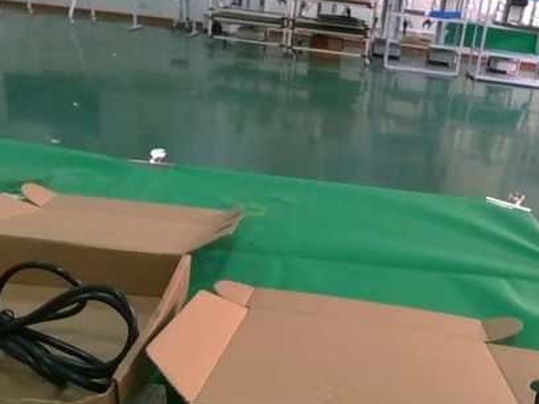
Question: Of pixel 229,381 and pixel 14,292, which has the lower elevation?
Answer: Pixel 14,292

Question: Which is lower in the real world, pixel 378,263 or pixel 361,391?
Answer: Pixel 378,263

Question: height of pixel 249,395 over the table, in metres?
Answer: 0.041 m

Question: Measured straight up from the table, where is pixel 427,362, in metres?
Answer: 0.024 m

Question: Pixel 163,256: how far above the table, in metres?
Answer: 0.044 m

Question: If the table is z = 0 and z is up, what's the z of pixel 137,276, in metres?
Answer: 0.021 m

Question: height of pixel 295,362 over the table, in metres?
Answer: 0.029 m

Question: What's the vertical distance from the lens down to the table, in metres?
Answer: 0.308 m

